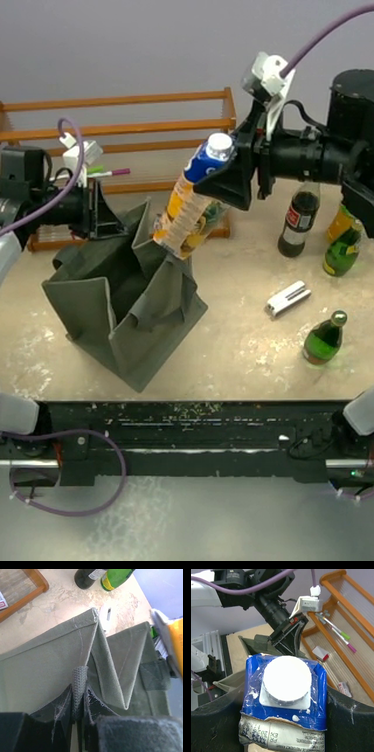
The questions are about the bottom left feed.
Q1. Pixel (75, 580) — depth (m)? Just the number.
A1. 0.480

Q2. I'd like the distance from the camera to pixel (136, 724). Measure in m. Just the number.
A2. 0.032

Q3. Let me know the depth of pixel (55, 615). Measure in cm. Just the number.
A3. 42.9

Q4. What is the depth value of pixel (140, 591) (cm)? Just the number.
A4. 71.3

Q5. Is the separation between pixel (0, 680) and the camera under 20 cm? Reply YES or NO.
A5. NO

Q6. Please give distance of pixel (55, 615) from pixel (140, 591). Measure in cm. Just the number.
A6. 48.7

